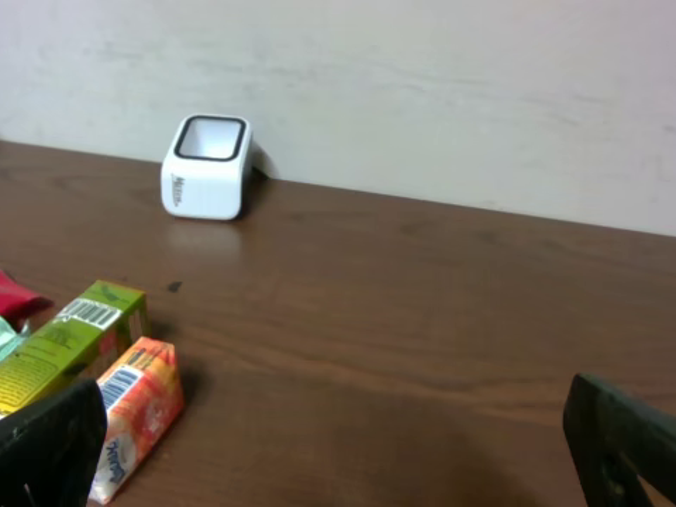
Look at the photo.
Between the spot at (378, 317) and the spot at (365, 416), the one closer to the camera is the spot at (365, 416).
Along the camera's viewing axis, the spot at (296, 268) is 0.44 meters out.
Of the spot at (64, 461) and the spot at (269, 24), the one with the larger depth is the spot at (269, 24).
The real-world distance between the spot at (428, 106) and the spot at (296, 268) is approximately 0.26 meters.
The spot at (428, 106) lies at roughly 0.55 meters from the camera.
Along the camera's viewing axis, the spot at (113, 200) is 0.53 meters out.
The spot at (378, 317) and the spot at (269, 24) sit about 0.37 meters from each other.
